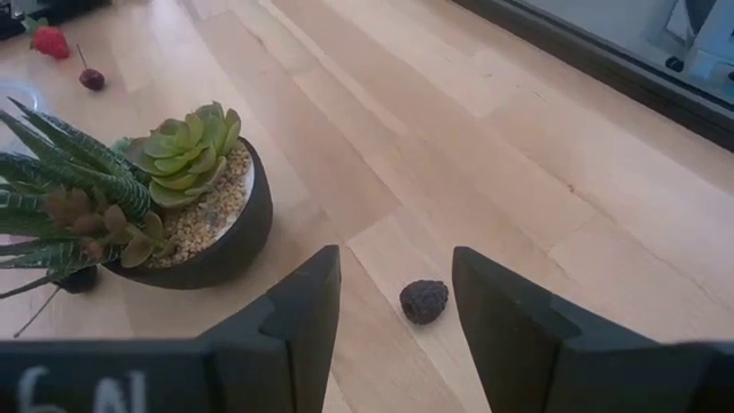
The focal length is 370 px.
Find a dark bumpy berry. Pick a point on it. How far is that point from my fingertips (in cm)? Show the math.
Where the fingertips would meet: at (401, 270), depth ≈ 10.9 cm
Dark bumpy berry: at (423, 301), depth ≈ 20.1 cm
Forward = object depth - fingertip depth = 20.1 - 10.9 = 9.2 cm
Right of the fingertips ≈ 2.1 cm
Down from the fingertips ≈ 3.3 cm
Distance = √(forward² + right² + down²) = √(9.2² + 2.1² + 3.3²) = 10.0 cm
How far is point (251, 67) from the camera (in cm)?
37.4
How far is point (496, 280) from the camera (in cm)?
8.0
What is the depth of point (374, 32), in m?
0.38
